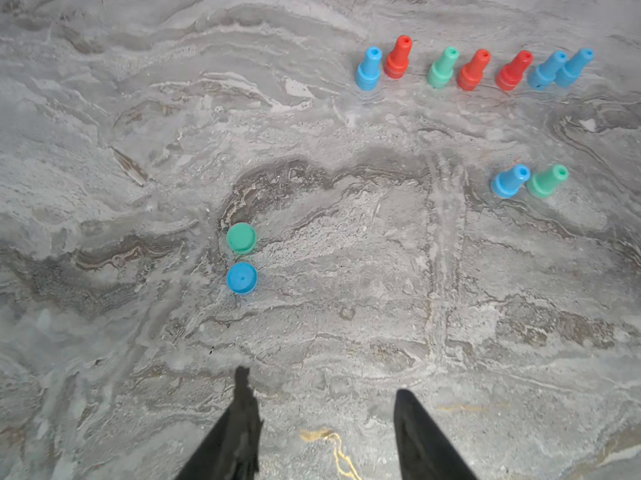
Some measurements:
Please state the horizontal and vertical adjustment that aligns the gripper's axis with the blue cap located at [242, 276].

The alignment correction needed for the blue cap located at [242, 276] in the gripper's own frame is 0.073m left and 0.063m down.

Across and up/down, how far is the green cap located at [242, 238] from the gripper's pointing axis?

The sideways and vertical offset from the gripper's axis to the green cap located at [242, 238] is 0.077m left and 0.041m down.

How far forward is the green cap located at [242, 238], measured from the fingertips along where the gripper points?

0.185m.

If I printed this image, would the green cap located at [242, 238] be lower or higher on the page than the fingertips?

In the image, the green cap located at [242, 238] appears higher than the fingertips.

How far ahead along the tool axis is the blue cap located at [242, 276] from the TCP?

The blue cap located at [242, 276]: 0.160m.

